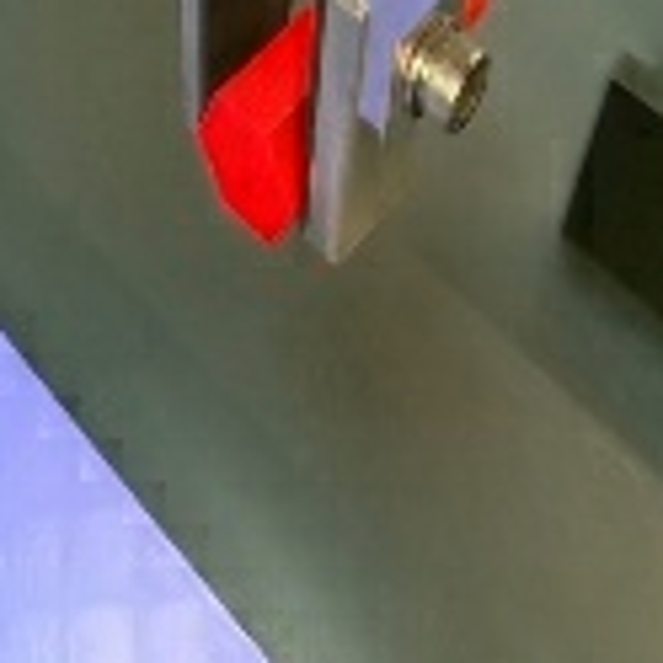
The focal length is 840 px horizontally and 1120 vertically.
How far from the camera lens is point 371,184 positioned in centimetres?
13.2

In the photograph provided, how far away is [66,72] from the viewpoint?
0.828ft

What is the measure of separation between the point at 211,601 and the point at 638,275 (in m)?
0.130

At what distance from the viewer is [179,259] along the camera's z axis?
229 mm

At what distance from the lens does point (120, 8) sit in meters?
0.260

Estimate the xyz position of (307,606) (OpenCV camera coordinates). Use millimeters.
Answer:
(-6, 48, 198)

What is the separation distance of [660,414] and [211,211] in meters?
0.122

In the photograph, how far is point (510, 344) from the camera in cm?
22.0

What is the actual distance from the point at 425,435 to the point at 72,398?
92 millimetres

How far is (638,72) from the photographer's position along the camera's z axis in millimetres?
188

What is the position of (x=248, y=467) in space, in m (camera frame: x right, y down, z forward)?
(-0.021, 0.026, 0.209)

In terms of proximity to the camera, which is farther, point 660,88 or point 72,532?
point 660,88

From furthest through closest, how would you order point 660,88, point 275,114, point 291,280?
point 291,280 > point 660,88 > point 275,114

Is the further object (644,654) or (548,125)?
(548,125)

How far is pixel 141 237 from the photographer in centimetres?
23.2

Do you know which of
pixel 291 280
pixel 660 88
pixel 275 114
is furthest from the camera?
pixel 291 280

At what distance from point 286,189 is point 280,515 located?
0.084 m

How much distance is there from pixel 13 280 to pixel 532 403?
5.57 inches

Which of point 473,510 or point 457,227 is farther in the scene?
point 457,227

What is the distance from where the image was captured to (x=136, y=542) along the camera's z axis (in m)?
0.148

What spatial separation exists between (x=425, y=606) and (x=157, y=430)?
0.074 meters

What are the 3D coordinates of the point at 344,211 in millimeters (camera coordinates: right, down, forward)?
(2, -14, 131)

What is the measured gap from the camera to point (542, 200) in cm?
23.4
